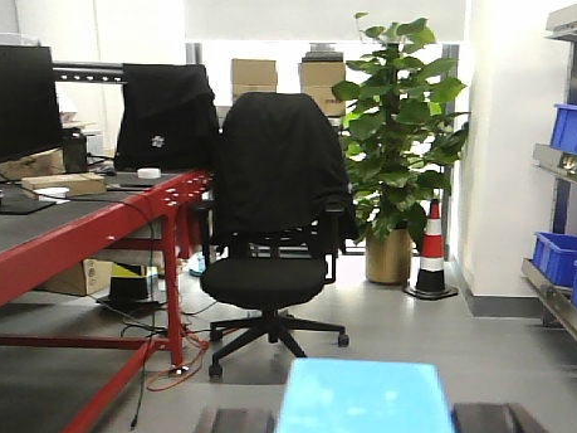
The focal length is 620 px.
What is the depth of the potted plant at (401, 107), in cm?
324.4
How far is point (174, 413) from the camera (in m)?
2.164
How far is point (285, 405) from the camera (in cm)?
9.9
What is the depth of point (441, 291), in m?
3.411
